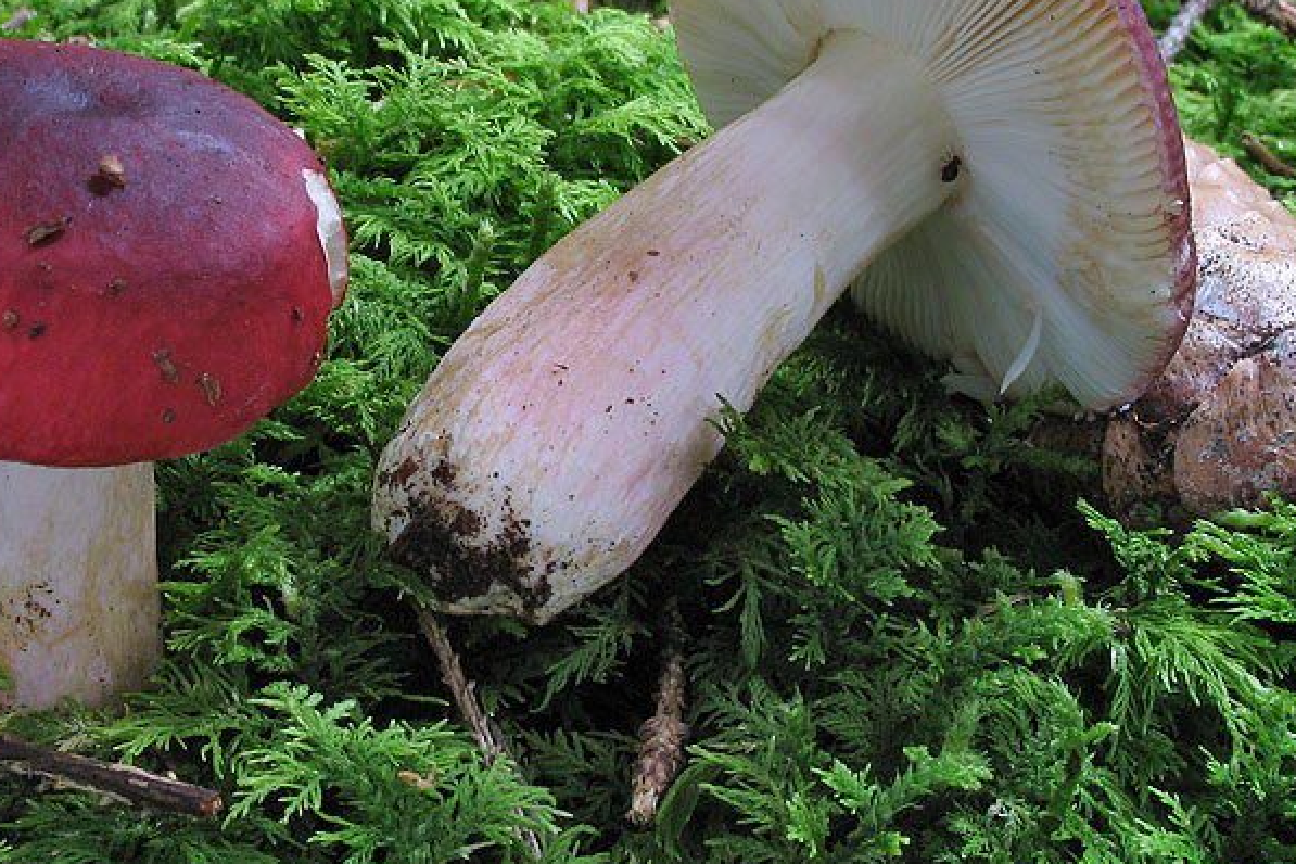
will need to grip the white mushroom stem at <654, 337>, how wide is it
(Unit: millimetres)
31 mm
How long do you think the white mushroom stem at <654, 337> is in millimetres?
90 mm
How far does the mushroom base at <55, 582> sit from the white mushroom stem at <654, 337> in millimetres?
78 mm
